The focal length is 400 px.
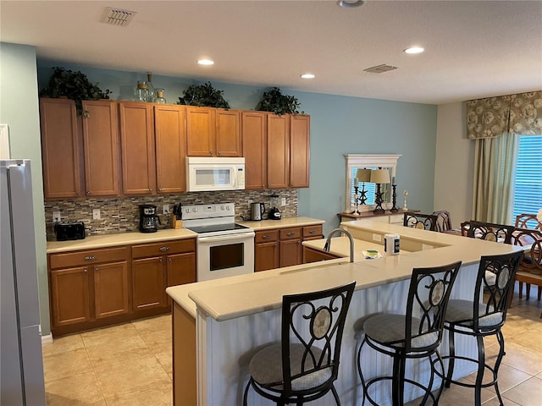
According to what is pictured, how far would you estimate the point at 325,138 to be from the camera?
5.84m

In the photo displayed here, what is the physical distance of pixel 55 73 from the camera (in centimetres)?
368

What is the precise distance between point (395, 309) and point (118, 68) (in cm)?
357

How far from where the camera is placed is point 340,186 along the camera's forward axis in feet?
19.9

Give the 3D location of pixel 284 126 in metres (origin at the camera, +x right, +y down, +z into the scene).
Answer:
(0.17, -0.98, 5.09)

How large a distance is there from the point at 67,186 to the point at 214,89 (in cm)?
201

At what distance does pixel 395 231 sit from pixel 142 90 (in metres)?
2.97

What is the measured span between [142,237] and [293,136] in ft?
7.49

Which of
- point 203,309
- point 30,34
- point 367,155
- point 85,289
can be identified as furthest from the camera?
point 367,155

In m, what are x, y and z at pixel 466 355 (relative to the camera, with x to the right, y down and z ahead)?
(1.49, 1.17, 3.03)

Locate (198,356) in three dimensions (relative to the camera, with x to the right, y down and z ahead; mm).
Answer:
(-357, 757, 1954)

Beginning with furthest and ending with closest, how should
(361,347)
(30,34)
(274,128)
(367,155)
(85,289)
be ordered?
(367,155), (274,128), (85,289), (30,34), (361,347)

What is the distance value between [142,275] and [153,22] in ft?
7.97

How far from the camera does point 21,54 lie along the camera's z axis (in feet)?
10.7

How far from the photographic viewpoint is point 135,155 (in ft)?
13.5

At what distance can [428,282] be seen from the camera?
105 inches

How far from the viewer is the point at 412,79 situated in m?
4.70

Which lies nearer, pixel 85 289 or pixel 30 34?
pixel 30 34

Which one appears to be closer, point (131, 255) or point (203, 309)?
point (203, 309)

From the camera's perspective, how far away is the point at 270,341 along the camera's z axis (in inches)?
79.7

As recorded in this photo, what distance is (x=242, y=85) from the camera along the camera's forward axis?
5.04 meters

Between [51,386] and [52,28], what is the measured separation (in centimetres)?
263

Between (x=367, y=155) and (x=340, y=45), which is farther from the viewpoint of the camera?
(x=367, y=155)
